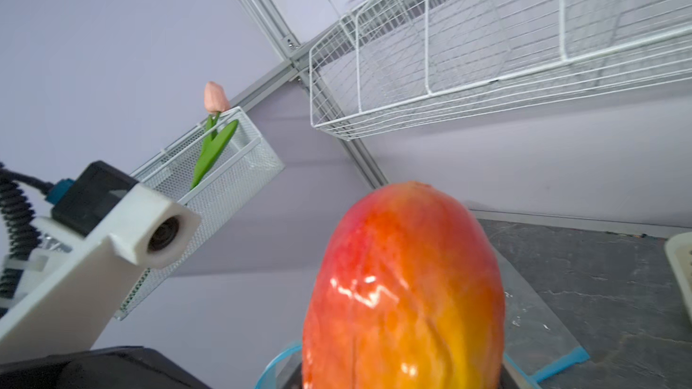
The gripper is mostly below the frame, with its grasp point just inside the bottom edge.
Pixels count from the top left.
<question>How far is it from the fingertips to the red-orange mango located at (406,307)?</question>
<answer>0.041 meters.</answer>
